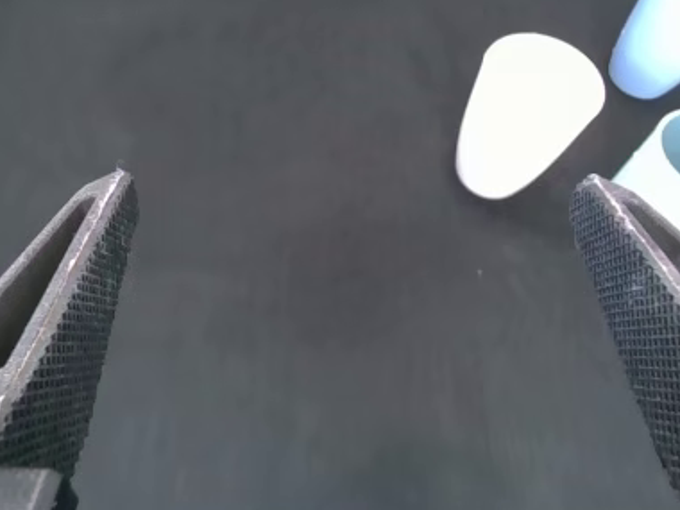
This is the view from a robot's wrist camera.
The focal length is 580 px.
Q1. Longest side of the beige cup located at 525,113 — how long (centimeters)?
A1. ~11.2 centimeters

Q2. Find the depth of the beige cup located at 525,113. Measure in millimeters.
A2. ~366 millimeters

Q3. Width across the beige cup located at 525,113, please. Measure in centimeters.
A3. ~7.6 centimeters

